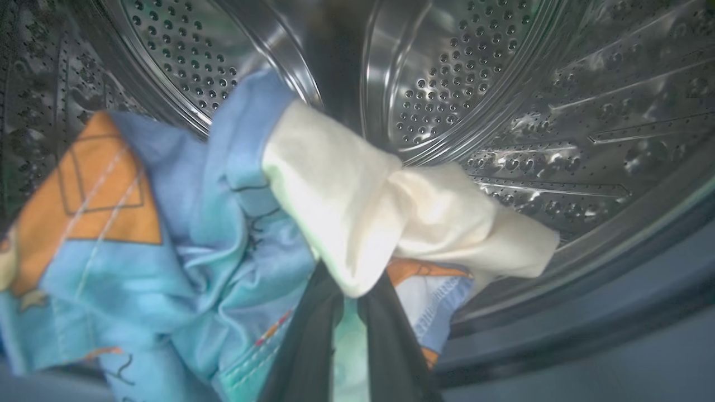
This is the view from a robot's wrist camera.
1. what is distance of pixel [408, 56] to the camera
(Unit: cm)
about 26.6 cm
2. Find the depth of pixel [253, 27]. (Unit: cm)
about 25.3 cm
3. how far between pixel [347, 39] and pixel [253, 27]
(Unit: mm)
about 89 mm
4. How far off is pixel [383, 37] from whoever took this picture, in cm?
about 25.6 cm
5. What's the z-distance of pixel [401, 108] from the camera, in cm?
about 29.0 cm
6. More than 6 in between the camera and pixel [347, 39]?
yes
